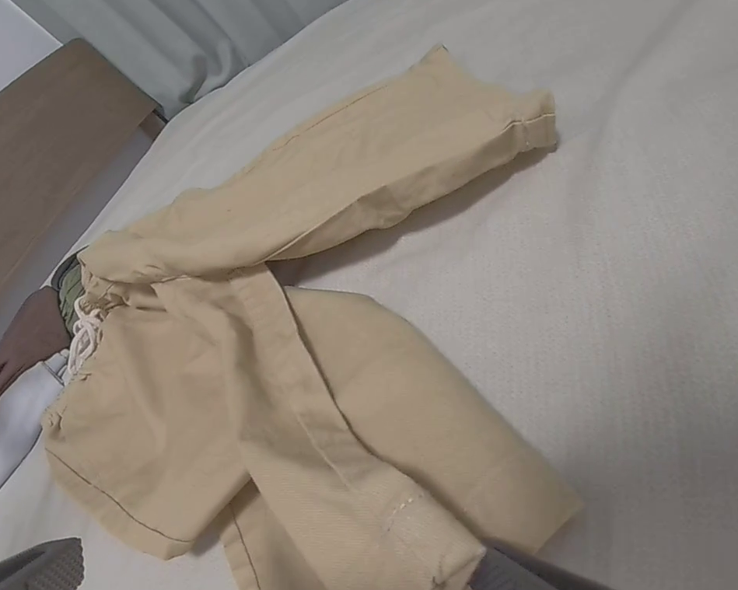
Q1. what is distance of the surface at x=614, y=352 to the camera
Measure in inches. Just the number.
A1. 5

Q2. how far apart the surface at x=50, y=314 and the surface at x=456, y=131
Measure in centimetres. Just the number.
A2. 54

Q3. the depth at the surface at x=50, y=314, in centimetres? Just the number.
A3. 44

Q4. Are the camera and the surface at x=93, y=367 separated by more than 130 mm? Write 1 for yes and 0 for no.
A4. 1

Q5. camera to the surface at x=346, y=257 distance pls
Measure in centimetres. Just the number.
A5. 23

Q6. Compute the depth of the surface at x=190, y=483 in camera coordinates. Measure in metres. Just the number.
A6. 0.16

